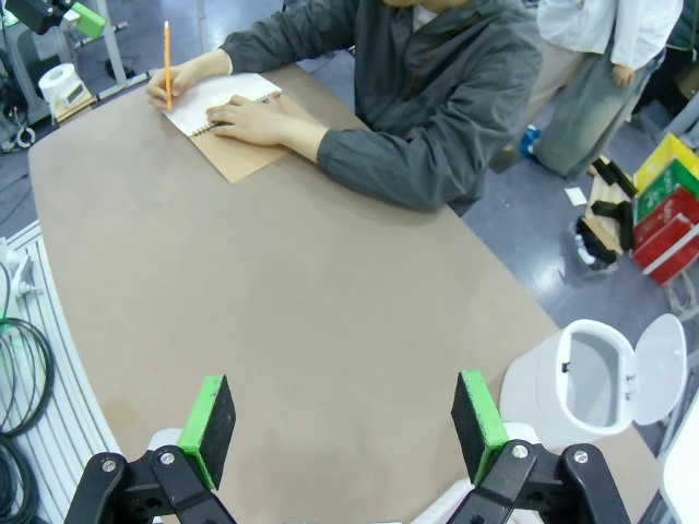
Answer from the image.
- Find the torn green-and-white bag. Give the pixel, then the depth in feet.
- not visible
